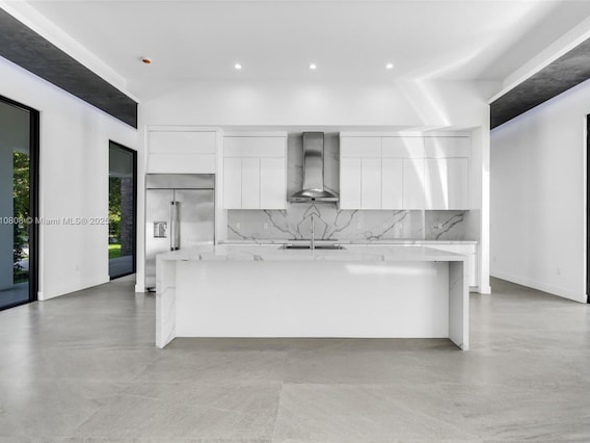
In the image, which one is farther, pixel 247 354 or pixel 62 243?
pixel 62 243

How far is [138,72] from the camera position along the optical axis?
5367mm

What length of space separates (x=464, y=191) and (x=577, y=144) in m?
1.57

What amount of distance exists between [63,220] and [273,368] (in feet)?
14.9

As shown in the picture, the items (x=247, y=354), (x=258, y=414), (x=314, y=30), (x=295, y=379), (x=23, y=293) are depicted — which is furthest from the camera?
(x=23, y=293)

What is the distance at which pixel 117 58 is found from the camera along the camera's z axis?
4932mm

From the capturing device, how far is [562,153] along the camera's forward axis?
5.21 meters

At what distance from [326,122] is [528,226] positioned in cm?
386

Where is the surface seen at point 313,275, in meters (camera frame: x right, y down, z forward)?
(0.17, 0.49, 3.35)

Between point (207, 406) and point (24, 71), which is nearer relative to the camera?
point (207, 406)

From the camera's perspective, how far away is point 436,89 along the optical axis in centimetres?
544

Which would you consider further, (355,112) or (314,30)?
(355,112)

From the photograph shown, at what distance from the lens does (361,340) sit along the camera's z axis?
10.7 feet

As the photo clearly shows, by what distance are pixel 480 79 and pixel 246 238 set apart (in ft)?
14.6

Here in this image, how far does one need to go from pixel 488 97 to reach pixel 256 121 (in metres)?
3.53

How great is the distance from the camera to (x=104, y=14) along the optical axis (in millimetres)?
3855

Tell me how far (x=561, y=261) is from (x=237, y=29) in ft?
17.8

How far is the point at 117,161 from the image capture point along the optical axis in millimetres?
7313

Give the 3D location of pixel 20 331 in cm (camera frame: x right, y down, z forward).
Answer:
(-266, 106, 365)

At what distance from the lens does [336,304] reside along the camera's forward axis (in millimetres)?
3340

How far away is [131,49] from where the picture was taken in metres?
4.65

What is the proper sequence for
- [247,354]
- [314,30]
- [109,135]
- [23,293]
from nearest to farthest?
[247,354] → [314,30] → [23,293] → [109,135]

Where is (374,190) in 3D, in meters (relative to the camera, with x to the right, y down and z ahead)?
(1.29, -0.50, 5.87)
